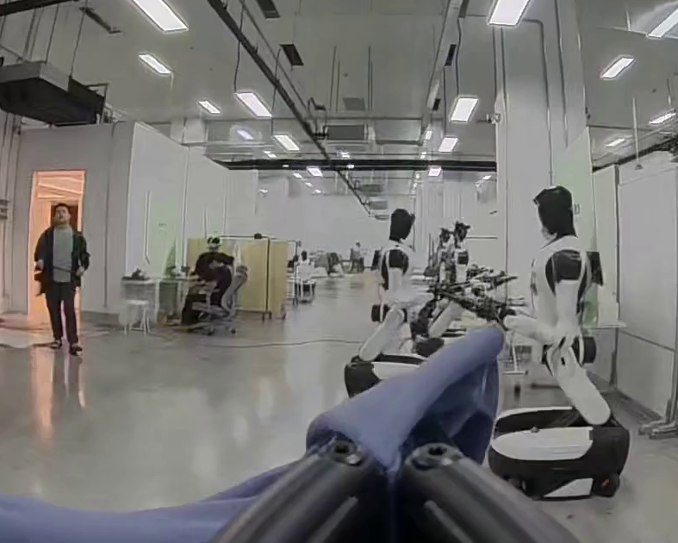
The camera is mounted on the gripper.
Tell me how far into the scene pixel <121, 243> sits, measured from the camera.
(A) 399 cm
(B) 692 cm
B
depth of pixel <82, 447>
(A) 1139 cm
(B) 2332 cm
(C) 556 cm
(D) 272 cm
D
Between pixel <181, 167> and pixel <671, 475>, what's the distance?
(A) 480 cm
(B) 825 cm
B
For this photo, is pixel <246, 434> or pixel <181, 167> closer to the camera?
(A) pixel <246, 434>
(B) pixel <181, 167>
A
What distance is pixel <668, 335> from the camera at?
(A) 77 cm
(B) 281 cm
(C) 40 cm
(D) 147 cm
B
